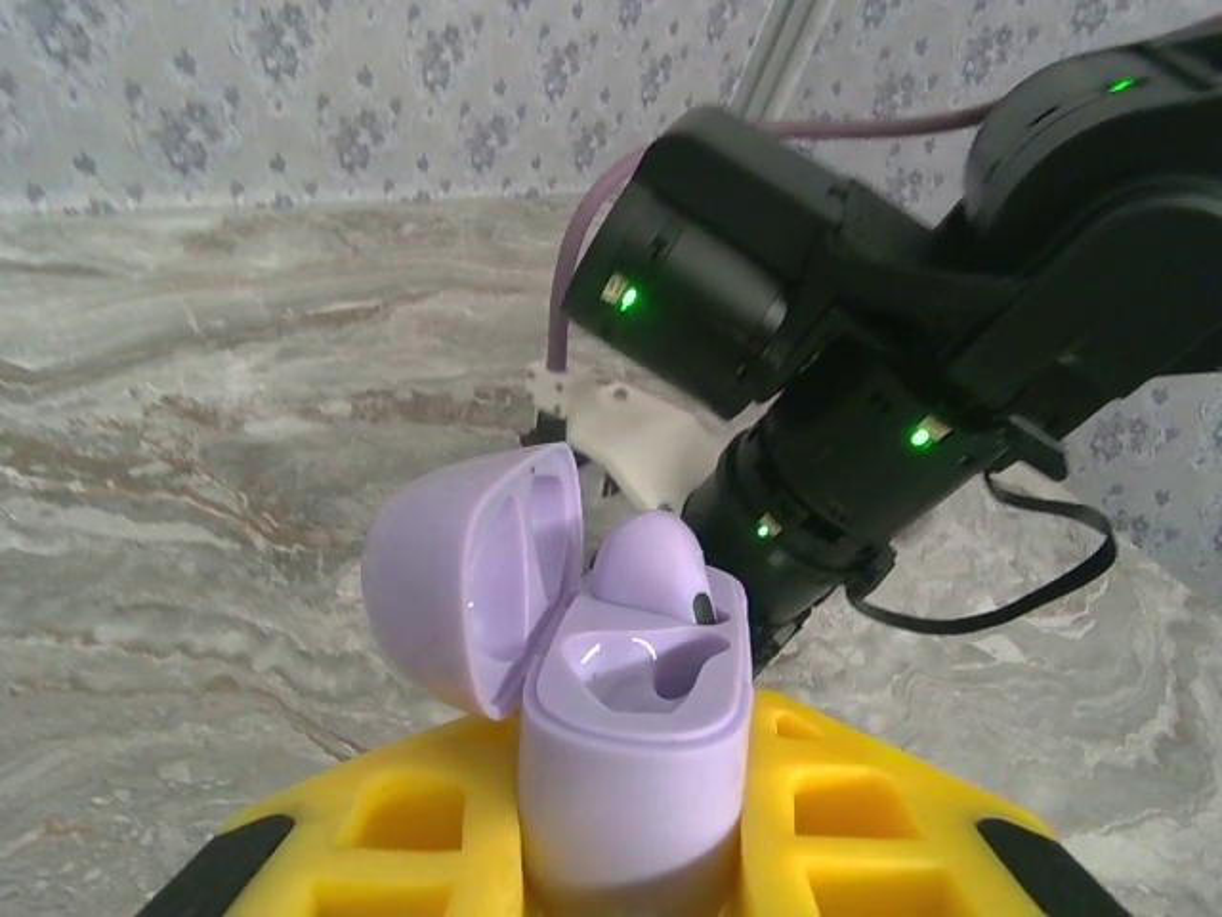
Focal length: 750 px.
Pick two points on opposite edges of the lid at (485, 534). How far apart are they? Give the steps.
Real span ≈ 2.6 cm
Opposite edges: (412, 678), (529, 449)
Span in the image = √((529 − 412)² + (678 − 449)²) = 257 px
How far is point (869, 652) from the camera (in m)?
0.403
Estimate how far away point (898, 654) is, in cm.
40.9
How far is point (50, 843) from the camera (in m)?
0.229
